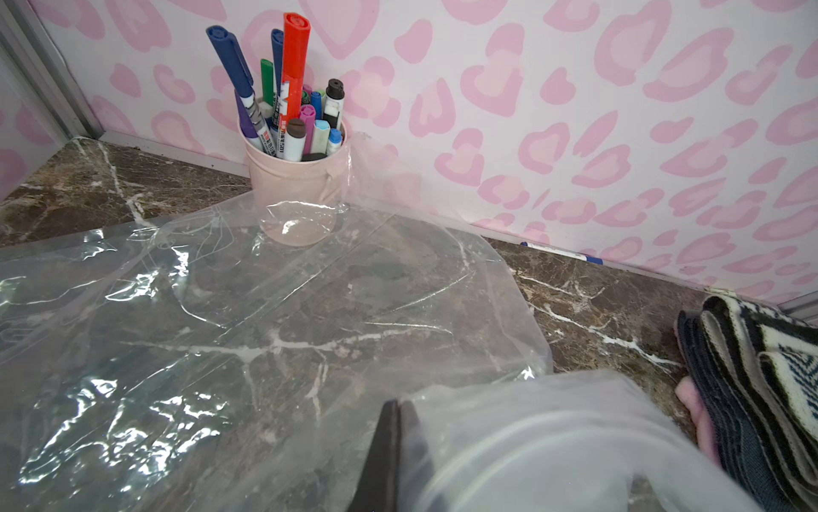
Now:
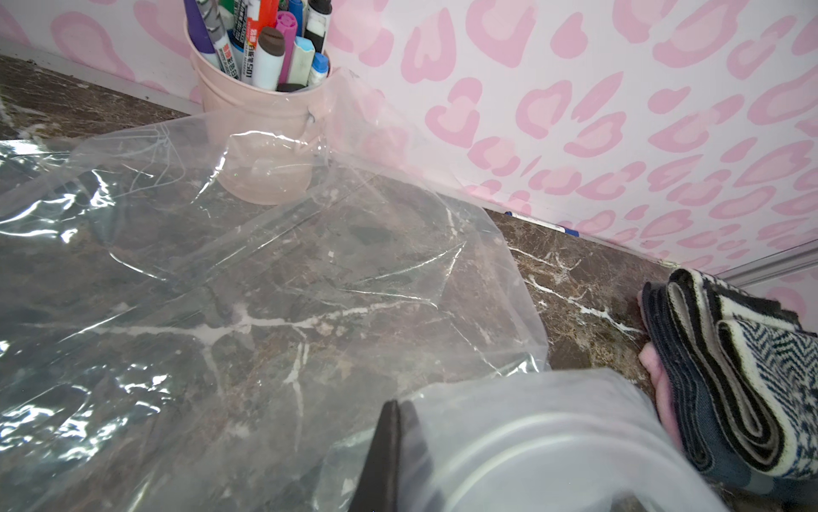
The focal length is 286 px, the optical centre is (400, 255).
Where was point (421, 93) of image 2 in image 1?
[428, 144]
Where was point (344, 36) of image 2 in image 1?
[360, 106]
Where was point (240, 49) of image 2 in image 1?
[276, 131]
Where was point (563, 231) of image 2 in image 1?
[584, 259]
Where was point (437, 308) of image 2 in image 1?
[447, 335]
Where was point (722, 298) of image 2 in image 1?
[764, 328]
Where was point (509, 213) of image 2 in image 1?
[524, 243]
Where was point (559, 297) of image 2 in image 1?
[578, 326]
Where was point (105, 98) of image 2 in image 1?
[183, 170]
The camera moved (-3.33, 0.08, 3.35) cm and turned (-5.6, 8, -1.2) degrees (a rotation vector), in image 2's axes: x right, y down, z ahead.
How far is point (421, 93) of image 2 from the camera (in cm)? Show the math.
In image 1: (428, 144)
Lens distortion: small, but non-square pixels can throw off triangulation
Estimated depth ≈ 31.2 cm
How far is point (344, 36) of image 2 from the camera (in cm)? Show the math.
In image 1: (360, 106)
Lens distortion: small, but non-square pixels can throw off triangulation
Estimated depth ≈ 26.8 cm
